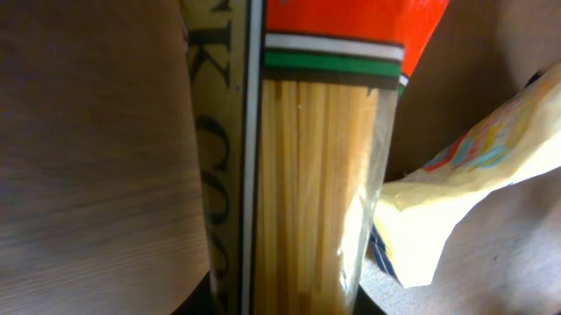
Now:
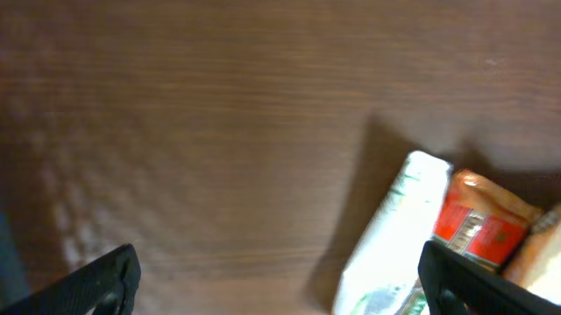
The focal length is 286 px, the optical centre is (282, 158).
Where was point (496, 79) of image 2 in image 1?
out of view
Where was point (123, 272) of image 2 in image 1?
on the gripper
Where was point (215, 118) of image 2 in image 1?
out of view
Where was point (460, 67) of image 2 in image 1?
out of view
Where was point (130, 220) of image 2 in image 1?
out of view
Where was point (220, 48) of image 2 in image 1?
out of view
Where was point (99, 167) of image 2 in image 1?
out of view
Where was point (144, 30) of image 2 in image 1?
out of view
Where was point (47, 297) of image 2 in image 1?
on the gripper
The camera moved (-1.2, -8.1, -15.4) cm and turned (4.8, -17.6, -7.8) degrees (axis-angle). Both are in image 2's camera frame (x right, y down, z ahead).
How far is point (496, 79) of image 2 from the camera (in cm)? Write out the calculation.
Match in image 1: out of view, so can't triangulate
Estimated depth ≈ 26.6 cm
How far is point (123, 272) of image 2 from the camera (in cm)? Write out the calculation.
Match in image 1: it moves with the camera, so can't triangulate
Estimated depth ≈ 8.9 cm
